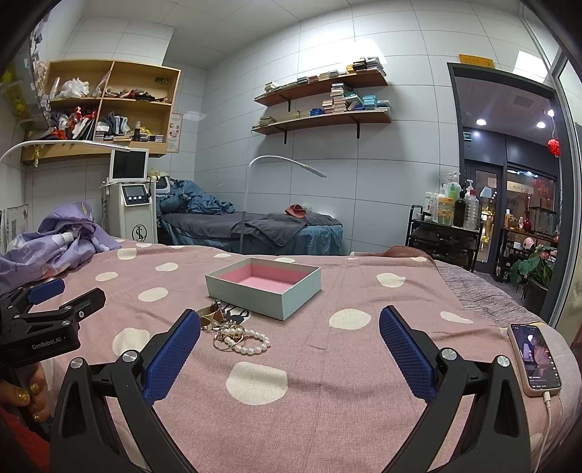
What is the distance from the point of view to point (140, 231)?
140.8 cm

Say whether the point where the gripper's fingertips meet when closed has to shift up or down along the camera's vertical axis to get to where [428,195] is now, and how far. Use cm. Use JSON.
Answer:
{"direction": "up", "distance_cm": 29.2}

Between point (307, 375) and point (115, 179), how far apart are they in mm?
1843

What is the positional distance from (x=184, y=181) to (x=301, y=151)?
1.193 meters

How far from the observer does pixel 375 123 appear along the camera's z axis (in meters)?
1.347

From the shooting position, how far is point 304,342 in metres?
0.291

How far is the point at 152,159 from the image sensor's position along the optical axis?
2.358 m

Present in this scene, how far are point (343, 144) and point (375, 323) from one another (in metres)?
1.525

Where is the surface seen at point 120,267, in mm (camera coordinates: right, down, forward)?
(-509, 68, 524)

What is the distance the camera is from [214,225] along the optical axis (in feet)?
4.741

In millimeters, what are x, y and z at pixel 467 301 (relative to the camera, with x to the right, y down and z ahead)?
(405, 128, 380)

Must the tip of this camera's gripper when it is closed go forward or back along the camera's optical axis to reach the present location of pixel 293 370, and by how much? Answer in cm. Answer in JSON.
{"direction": "forward", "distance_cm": 9.7}

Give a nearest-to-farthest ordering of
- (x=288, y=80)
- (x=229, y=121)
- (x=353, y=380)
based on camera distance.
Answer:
(x=353, y=380)
(x=288, y=80)
(x=229, y=121)

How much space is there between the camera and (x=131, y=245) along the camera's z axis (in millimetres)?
744

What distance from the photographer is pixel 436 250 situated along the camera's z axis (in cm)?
83.7

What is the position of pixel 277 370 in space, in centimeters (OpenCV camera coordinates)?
(-1.4, 13.9, 22.0)

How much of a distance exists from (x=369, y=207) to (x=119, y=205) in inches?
70.59

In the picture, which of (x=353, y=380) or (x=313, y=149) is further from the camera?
(x=313, y=149)

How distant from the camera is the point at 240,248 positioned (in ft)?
3.601

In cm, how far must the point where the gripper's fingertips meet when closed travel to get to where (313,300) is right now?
30.8

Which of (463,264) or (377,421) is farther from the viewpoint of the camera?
(463,264)

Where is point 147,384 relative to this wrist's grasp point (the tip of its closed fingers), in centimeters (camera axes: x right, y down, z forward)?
(-5.2, 1.3, -7.4)

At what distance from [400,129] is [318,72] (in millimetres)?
930

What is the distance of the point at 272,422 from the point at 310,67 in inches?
89.84

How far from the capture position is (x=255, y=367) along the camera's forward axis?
0.744ft

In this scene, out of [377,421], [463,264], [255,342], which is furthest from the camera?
[463,264]

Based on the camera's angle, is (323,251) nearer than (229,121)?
Yes
